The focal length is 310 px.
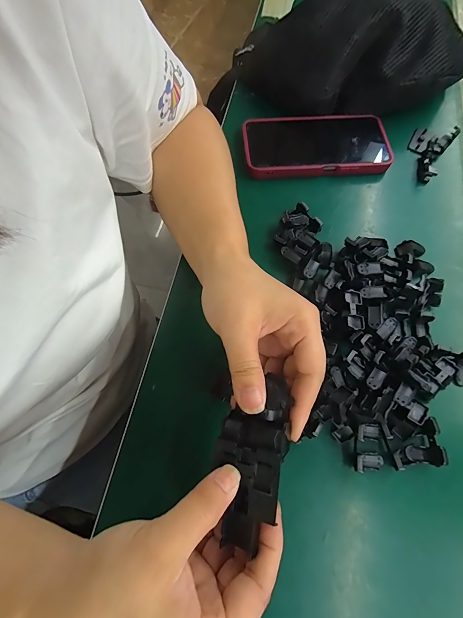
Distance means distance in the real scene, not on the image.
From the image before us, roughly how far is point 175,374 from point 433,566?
245 millimetres

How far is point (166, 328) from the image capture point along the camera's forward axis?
11.07 inches

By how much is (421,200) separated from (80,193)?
36.6 centimetres

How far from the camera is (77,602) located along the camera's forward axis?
0.470ft

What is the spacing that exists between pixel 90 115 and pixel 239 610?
0.977 ft

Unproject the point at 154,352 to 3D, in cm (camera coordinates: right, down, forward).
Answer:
(-6.8, 3.9, 27.8)

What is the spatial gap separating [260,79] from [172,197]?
9.62 inches

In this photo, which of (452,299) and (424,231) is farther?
(424,231)

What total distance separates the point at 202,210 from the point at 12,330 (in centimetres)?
15.7

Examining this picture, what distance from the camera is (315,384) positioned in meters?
0.196

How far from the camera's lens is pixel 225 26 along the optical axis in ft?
2.580

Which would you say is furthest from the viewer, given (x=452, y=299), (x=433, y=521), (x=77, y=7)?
(x=452, y=299)

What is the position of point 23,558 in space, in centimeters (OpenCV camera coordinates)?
(-11.5, 13.8, 17.3)

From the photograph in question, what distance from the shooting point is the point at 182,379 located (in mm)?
272

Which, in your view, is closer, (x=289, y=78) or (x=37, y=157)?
(x=37, y=157)

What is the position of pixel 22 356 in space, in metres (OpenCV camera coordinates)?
(-0.139, 0.032, 0.208)

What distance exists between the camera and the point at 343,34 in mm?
358

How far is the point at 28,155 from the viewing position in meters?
0.168

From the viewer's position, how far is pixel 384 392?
252mm

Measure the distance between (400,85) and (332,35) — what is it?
0.097m

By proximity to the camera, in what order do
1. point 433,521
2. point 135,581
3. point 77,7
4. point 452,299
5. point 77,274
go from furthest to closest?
point 452,299
point 433,521
point 77,274
point 77,7
point 135,581

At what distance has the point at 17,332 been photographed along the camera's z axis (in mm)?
199

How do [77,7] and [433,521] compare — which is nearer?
[77,7]
